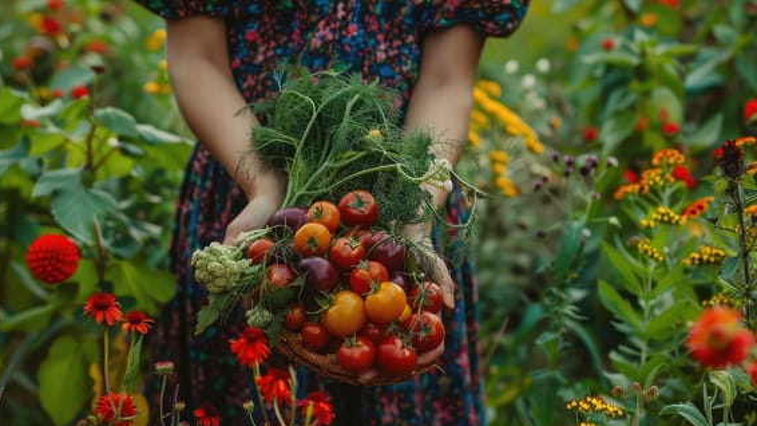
depth reading for the green herb bunch at (344, 144) = 1.40 metres
